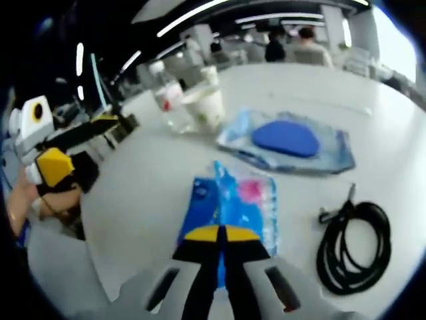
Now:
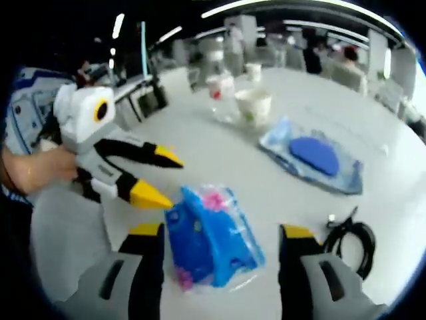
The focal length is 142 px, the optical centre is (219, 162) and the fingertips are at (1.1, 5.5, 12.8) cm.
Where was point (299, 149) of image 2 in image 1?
[266, 137]
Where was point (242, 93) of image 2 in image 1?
[190, 96]
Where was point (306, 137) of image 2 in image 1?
[272, 122]
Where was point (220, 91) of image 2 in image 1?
[168, 102]
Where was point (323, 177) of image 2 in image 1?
[302, 162]
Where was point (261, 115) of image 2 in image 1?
[213, 113]
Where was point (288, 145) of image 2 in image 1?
[252, 137]
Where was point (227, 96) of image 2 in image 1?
[176, 104]
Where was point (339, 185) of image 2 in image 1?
[325, 164]
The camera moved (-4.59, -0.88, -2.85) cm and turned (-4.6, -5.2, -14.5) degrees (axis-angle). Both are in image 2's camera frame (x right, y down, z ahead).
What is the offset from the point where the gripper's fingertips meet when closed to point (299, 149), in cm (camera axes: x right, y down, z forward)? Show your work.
Match in image 1: (266, 137)
Lens distortion: too large to triangulate
Depth ~ 22.6 cm
Right of the camera ~ 14.6 cm
Down from the camera ~ -2.4 cm
From the fingertips = (right, down, depth) - fingertips = (14.6, -2.4, 22.6) - (1.1, 5.5, 12.8) = (13.5, -7.9, 9.8) cm
Between the fingers? no
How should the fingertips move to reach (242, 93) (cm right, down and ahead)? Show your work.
Match in image 1: (190, 96)
Lens distortion: too large to triangulate
Depth ~ 27.4 cm
Right of the camera ~ 5.0 cm
Down from the camera ~ -14.7 cm
From the fingertips = (right, down, depth) - fingertips = (5.0, -14.7, 27.4) - (1.1, 5.5, 12.8) = (3.9, -20.2, 14.6) cm
Between the fingers? no
